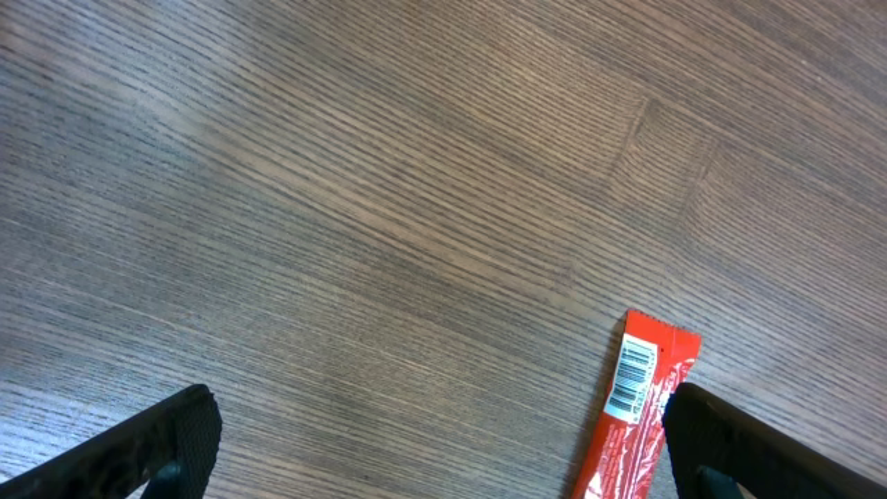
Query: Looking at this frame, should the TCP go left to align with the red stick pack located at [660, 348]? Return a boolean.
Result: False
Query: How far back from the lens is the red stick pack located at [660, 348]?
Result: 182 mm or so.
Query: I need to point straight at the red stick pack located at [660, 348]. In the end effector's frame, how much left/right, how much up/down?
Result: Shift 88 mm to the right and 43 mm down.
